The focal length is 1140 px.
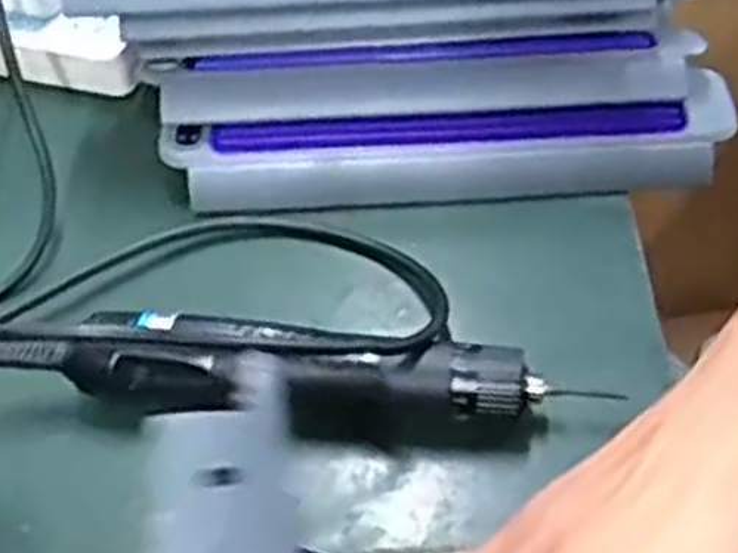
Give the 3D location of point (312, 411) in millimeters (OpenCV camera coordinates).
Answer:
(-24, 58, 510)

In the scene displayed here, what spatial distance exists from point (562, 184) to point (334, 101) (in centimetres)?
12.8

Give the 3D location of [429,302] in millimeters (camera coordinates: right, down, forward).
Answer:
(30, 12, 551)

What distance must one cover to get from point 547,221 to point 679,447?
0.306 meters

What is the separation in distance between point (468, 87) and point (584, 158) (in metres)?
0.072

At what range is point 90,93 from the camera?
667 millimetres

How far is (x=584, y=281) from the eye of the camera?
0.575 meters

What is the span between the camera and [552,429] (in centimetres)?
51.1

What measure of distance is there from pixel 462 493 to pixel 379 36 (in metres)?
0.238

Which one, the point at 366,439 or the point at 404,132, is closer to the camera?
the point at 366,439

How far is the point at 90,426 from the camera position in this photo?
52.4 centimetres

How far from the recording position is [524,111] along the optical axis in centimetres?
59.2

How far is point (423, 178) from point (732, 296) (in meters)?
0.894

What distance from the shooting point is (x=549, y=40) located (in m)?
0.578

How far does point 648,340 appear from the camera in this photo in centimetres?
54.3

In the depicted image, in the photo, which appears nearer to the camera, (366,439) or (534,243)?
(366,439)

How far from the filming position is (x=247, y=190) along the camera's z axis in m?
0.601

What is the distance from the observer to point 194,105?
0.595m

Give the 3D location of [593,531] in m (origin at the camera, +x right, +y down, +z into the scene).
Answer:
(0.056, 0.063, 0.287)

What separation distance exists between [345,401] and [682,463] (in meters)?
0.231
